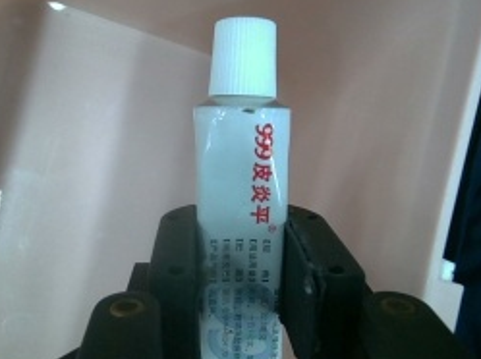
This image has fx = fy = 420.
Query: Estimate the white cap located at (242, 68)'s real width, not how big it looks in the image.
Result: about 14mm
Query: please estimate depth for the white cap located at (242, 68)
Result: about 90mm
